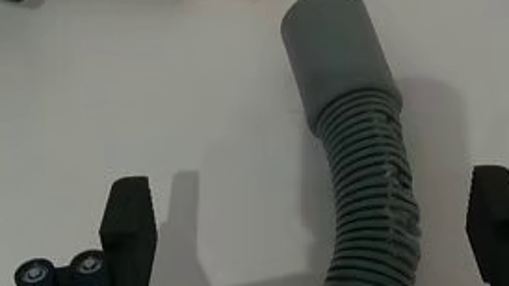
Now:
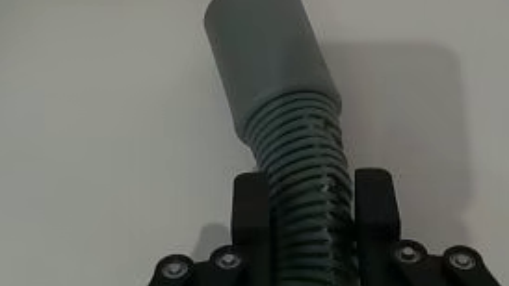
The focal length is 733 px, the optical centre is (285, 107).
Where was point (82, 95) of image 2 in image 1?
[117, 113]
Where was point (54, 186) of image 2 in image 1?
[95, 194]
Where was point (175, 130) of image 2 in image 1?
[201, 142]
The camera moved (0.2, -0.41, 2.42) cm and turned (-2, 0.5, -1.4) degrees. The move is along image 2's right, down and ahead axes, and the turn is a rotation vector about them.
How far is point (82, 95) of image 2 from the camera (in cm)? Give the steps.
In image 1: (117, 113)
Lens distortion: small
With the camera's turn undone = (117, 113) rotated by (2, -0.5, 1.4) degrees = (110, 83)
Parallax in x = 110 - 82 = 28 px
Pixels from centre = 110 - 285 = -175 px
Depth = (focal length * move right - pixels from centre * move ahead) / parallax = (733 * 0.2 - (-175) * 2.42) / 28 = (146.6 - (-423.5)) / 28 = 570.1 / 28 = 20.4 cm
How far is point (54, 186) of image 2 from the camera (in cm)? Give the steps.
In image 1: (95, 194)
Lens distortion: small
With the camera's turn undone = (95, 194) rotated by (2, -0.5, 1.4) degrees = (87, 164)
Parallax in x = 87 - 54 = 33 px
Pixels from centre = 87 - 285 = -198 px
Depth = (focal length * move right - pixels from centre * move ahead) / parallax = (733 * 0.2 - (-198) * 2.42) / 33 = (146.6 - (-479.16)) / 33 = 625.76 / 33 = 19.0 cm
